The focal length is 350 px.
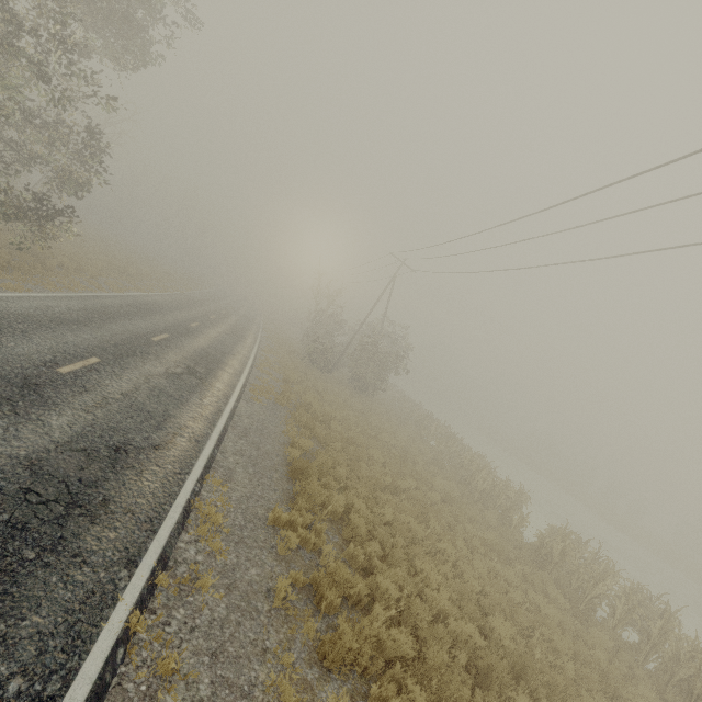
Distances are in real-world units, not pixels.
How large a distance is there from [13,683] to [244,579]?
2.93 meters

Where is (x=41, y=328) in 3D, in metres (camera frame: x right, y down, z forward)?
(-8.27, -0.60, 9.37)

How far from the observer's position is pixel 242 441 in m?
10.1

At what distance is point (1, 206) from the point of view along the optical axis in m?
12.0

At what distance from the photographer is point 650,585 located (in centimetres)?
2223

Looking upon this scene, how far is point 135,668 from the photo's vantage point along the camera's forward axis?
3.70 meters

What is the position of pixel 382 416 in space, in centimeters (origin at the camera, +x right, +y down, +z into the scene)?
(230, 481, 2586)

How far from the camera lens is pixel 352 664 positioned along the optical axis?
17.1 feet

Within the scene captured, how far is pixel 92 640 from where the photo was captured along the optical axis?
362 cm

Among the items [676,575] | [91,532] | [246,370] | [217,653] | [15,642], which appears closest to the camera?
[15,642]

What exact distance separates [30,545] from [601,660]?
468 inches

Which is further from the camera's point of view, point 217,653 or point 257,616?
point 257,616

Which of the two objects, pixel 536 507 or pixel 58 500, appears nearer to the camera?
pixel 58 500

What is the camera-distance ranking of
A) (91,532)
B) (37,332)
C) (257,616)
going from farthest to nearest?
(37,332) → (257,616) → (91,532)

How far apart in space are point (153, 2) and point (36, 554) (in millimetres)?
17532

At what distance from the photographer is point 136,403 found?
8367mm

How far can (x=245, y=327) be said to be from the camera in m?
29.6

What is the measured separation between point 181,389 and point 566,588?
1473cm

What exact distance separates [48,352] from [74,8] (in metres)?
9.61

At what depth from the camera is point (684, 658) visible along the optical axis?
9.29 metres
